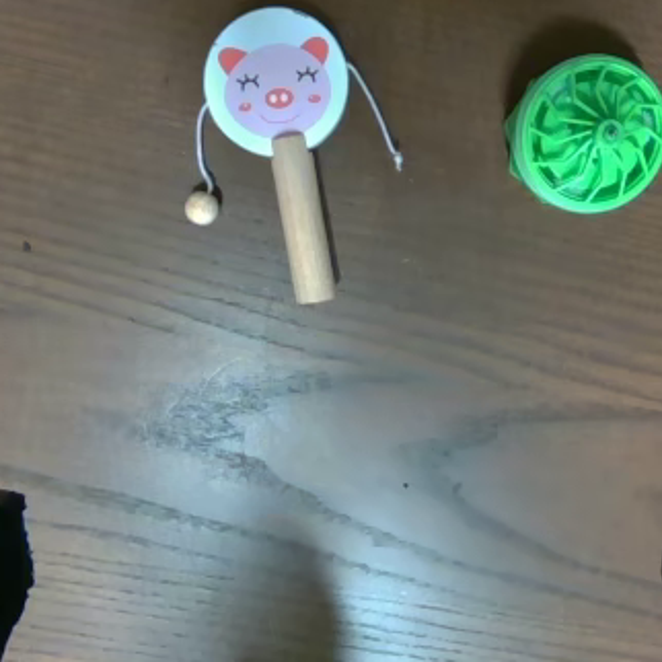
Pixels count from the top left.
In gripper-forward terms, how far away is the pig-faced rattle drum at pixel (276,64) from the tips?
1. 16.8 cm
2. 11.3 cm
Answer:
1
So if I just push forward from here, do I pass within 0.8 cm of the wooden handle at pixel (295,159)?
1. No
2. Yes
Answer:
1
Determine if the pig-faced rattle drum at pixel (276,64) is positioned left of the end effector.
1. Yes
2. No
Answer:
1
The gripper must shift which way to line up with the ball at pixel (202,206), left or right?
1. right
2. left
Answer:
2
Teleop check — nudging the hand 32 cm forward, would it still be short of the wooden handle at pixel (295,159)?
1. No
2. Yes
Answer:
1
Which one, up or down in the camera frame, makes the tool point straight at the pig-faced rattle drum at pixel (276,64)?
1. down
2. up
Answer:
2
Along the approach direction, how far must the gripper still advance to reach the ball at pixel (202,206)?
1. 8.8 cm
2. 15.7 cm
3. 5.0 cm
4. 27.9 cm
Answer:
2
